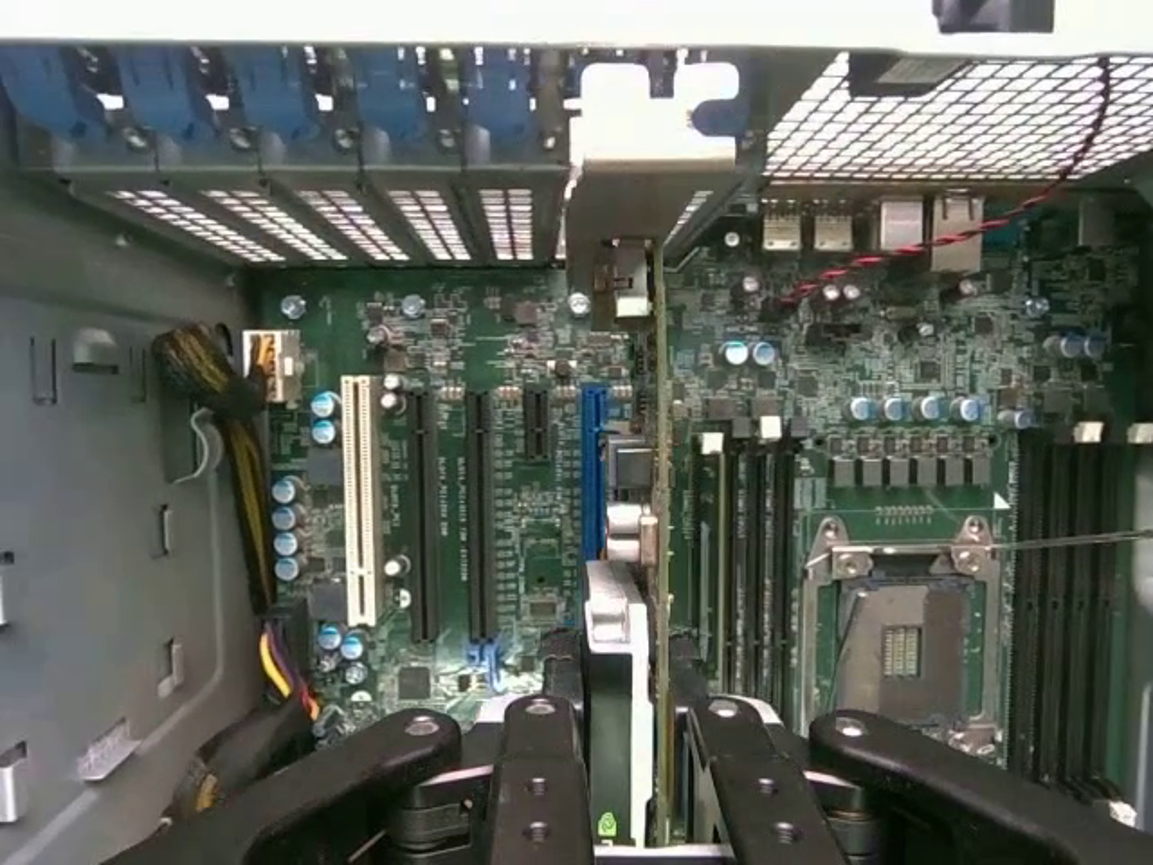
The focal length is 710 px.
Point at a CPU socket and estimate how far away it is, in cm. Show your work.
Pixel: (901, 631)
Edge pixels: (800, 631), (998, 634)
Apparent span = √((998 - 800)² + (634 - 631)²) = 198 px
Real span ≈ 7.8 cm
Distance = focal length · real span / apparent span = 710 · 7.8 / 198 = 28.0 cm
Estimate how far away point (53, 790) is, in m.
0.149
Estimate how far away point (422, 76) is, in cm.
13.4
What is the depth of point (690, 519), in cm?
26.0
